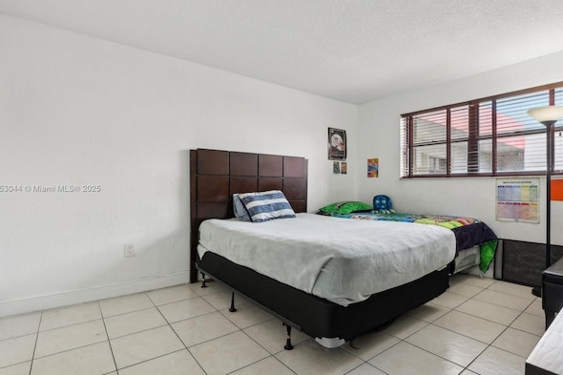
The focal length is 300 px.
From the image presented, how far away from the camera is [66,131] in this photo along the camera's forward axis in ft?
8.58

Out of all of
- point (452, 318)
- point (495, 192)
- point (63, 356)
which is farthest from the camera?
point (495, 192)

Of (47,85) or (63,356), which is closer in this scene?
(63,356)

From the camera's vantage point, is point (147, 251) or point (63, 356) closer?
point (63, 356)

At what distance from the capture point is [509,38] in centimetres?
269

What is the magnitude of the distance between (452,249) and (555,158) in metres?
1.66

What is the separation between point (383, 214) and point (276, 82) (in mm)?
2239

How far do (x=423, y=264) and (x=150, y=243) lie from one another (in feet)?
8.23

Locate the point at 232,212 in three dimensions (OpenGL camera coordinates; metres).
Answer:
(-0.57, -0.29, -3.48)

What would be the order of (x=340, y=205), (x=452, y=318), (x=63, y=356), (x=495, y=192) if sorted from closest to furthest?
(x=63, y=356)
(x=452, y=318)
(x=495, y=192)
(x=340, y=205)

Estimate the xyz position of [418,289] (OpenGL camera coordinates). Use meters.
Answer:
(1.01, -0.76, -2.20)

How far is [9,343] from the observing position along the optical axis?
196 cm

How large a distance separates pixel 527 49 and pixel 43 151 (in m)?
4.54

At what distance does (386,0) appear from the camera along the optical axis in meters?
2.17

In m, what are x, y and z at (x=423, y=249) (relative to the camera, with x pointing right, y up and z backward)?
(1.02, -0.45, -2.15)

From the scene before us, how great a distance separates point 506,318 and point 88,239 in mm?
3604

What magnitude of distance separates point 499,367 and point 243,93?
11.2ft

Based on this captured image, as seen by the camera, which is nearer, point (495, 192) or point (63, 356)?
point (63, 356)

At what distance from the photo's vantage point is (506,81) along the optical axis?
130 inches

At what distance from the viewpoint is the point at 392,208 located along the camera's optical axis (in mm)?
4379

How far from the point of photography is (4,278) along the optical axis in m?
2.37

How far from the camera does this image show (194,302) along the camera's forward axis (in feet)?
8.84

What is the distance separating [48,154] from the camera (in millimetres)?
2542
